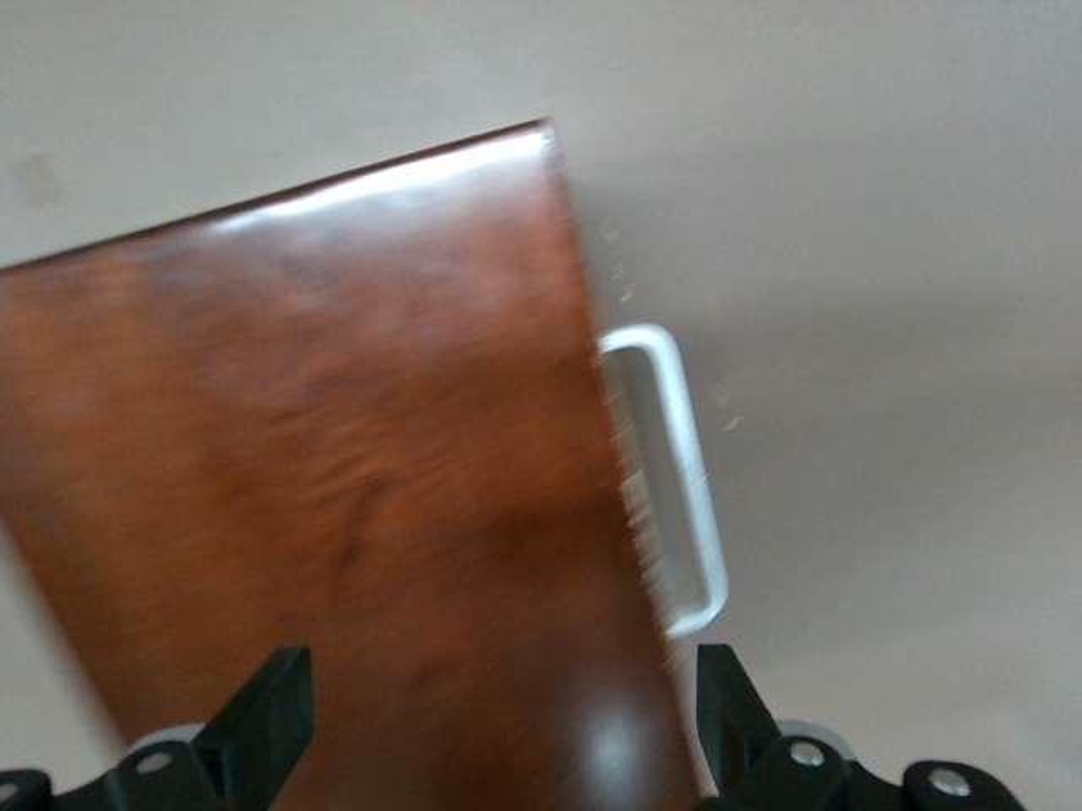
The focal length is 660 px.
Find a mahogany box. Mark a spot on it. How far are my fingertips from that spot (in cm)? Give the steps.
Where the fingertips would meet: at (505, 660), depth: about 16.4 cm
Mahogany box: at (340, 457), depth: about 26.1 cm
Forward = object depth - fingertip depth = 26.1 - 16.4 = 9.7 cm
Right of the fingertips: about -7.2 cm
Down from the fingertips: about -4.5 cm
Distance = sqrt(forward^2 + right^2 + down^2) = sqrt(9.7^2 + (-7.2)^2 + (-4.5)^2) = 12.9 cm
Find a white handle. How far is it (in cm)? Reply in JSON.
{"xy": [694, 463], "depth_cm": 48.9}
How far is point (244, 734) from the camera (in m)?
0.118
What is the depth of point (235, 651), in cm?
28.3
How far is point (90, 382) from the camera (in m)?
0.251
